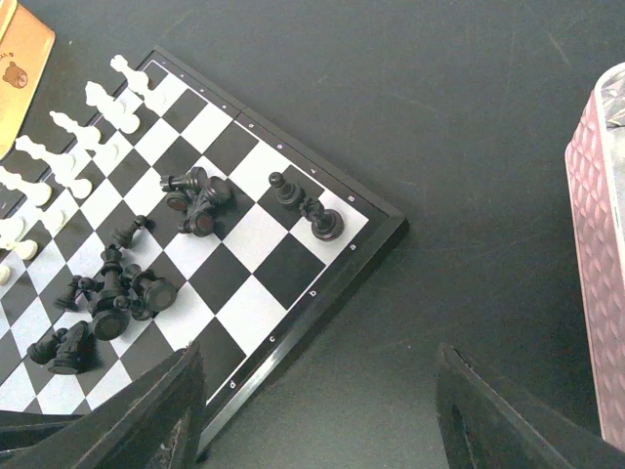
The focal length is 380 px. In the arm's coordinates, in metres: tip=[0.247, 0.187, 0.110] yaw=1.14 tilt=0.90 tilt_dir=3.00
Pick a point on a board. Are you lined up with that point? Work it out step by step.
Board: at (255, 282)
Going straight down, the gripper lands at: (393, 381)
Error right in the image ≈ -0.069 m
Error up in the image ≈ 0.052 m
Image right, in the arm's axes = (cos(yaw), sin(yaw)) = (cos(1.14), sin(1.14)) = (0.418, 0.909)
Image up, in the arm's axes = (-sin(yaw), cos(yaw)) = (-0.909, 0.418)
Move = error right × image right + error up × image up = -0.069 × (0.418, 0.909) + 0.052 × (-0.909, 0.418) = (-0.076, -0.041) m
New position = tip + move = (0.247, 0.187) + (-0.076, -0.041) = (0.171, 0.146) m
Length of the move = √((-0.076)² + (-0.041)²) = 0.086 m
Lined up (within 0.02 m)? 0.086 ≥ 0.02, so no
